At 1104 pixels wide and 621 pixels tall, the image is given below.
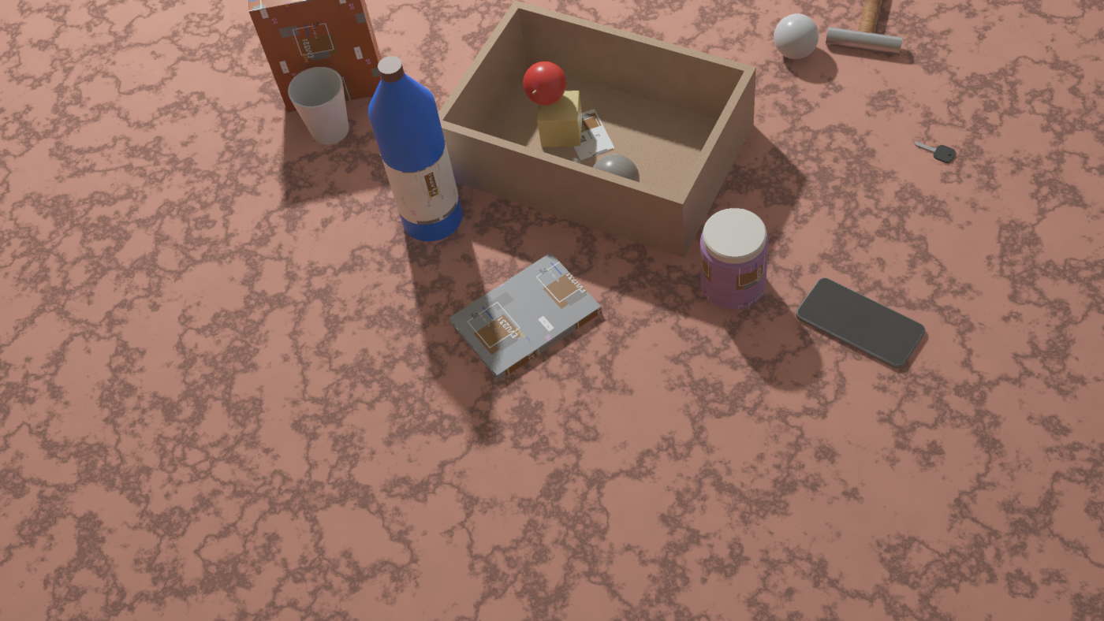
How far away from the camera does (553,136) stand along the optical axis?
6.367ft

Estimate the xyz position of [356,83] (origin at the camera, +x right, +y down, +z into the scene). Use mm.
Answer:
(-297, -347, 2029)

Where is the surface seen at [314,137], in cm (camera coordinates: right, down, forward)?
(-35.9, -26.1, 200.9)

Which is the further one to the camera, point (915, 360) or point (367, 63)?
point (367, 63)

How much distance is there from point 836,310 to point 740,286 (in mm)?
136

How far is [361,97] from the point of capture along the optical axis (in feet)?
6.742

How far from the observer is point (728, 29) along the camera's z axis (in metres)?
2.063

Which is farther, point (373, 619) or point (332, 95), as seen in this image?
point (332, 95)

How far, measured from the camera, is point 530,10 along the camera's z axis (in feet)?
6.422

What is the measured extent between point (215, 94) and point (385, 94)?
1.733 ft

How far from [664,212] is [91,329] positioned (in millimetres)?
814

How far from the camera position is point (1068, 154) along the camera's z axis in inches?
73.52

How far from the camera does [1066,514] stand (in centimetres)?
157.5

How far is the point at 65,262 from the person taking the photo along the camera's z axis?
6.344 feet

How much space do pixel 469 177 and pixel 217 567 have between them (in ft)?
2.131

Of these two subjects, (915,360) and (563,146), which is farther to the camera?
(563,146)

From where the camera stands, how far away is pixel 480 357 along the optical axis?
5.820 ft
